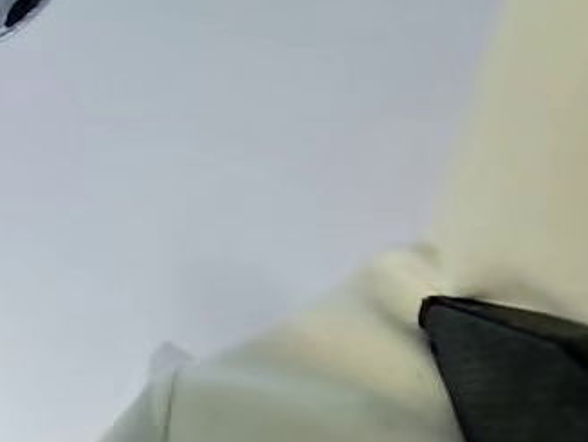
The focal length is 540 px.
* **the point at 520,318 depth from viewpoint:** 80 millimeters
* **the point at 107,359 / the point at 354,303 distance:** 68 millimeters
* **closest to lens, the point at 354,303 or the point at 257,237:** the point at 354,303
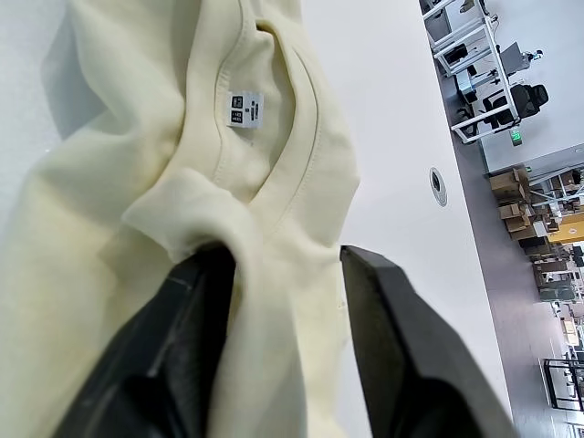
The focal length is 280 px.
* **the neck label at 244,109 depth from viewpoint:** 128 millimeters
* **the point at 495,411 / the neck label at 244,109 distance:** 132 millimeters
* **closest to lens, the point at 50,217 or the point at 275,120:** the point at 50,217
